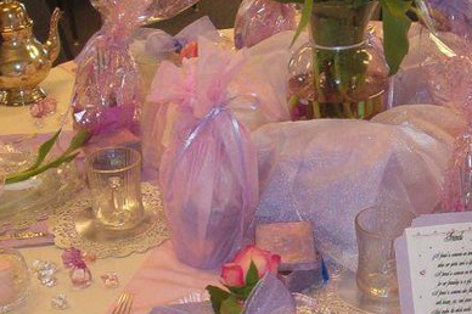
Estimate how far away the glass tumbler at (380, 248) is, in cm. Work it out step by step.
Edge pixels: (384, 205), (365, 302)
Physical size ≈ 14.1 cm
Size in pixels = √((384 - 365)² + (302 - 205)²) = 99 px
Focal length ≈ 870 px
Depth = focal length · physical size / size in pixels = 870 · 14.1 / 99 = 123.9 cm
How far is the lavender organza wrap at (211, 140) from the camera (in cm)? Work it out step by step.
Edge pixels: (201, 39), (225, 263)
Physical size ≈ 32.9 cm
Size in pixels = √((225 - 201)² + (263 - 39)²) = 225 px
Depth = focal length · physical size / size in pixels = 870 · 32.9 / 225 = 127.2 cm
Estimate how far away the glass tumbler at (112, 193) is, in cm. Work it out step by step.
Edge pixels: (112, 145), (118, 232)
Physical size ≈ 14.3 cm
Size in pixels = √((118 - 112)² + (232 - 145)²) = 87 px
Depth = focal length · physical size / size in pixels = 870 · 14.3 / 87 = 143.0 cm
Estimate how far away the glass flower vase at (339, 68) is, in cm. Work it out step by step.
Edge pixels: (337, 3), (337, 119)
Physical size ≈ 19.9 cm
Size in pixels = 119 - 3 = 116 px
Depth = focal length · physical size / size in pixels = 870 · 19.9 / 116 = 149.2 cm
